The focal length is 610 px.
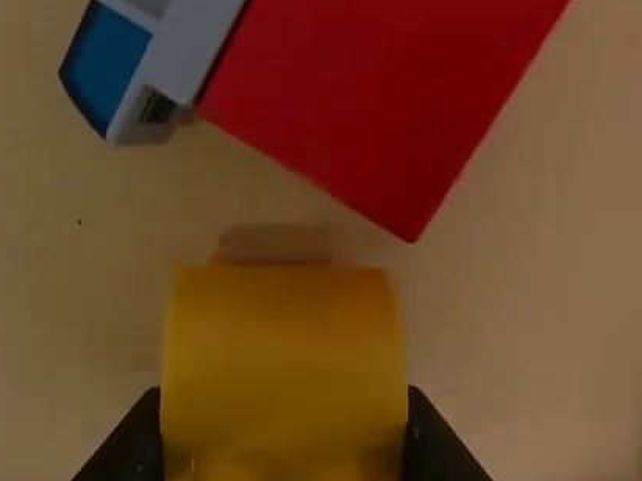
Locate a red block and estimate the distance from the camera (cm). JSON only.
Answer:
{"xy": [389, 33], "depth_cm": 6.5}

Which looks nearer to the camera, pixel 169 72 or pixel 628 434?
pixel 169 72

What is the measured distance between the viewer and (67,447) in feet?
0.36

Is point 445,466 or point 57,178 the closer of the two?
point 445,466

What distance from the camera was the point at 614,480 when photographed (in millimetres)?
131

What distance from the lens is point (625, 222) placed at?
11.0 centimetres

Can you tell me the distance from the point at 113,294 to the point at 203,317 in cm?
2.8

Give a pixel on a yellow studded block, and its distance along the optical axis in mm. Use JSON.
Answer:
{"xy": [286, 361], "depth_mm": 80}

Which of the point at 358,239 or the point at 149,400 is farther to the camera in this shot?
the point at 358,239

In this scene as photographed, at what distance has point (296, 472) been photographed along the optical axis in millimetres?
79

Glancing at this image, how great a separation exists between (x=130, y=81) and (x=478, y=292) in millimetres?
70

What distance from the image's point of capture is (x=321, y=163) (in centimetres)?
6.9

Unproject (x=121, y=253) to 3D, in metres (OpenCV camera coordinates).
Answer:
(-0.033, 0.002, 0.099)

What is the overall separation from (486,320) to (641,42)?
0.172ft

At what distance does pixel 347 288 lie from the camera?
3.45 inches

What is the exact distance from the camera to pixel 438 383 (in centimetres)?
11.7

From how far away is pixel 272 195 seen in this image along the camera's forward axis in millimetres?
99

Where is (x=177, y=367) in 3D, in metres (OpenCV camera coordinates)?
(-0.019, 0.016, 0.079)

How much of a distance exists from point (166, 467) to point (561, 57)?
8.3 cm
